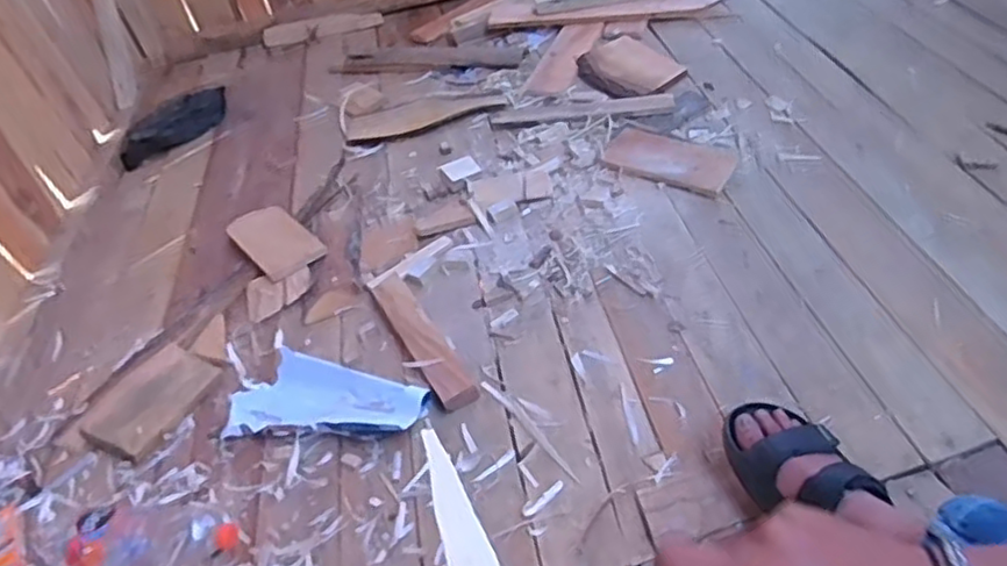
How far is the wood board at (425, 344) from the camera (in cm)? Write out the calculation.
Opposite edges: (380, 285), (467, 404)
Physical size ~ 20.5 cm
Size in the image = sqrt((467 - 380)**2 + (404 - 285)**2) = 147 px
Focal length ~ 740 px
Depth = focal length * physical size / size in the image = 740 * 20.5 / 147 = 103.2 cm
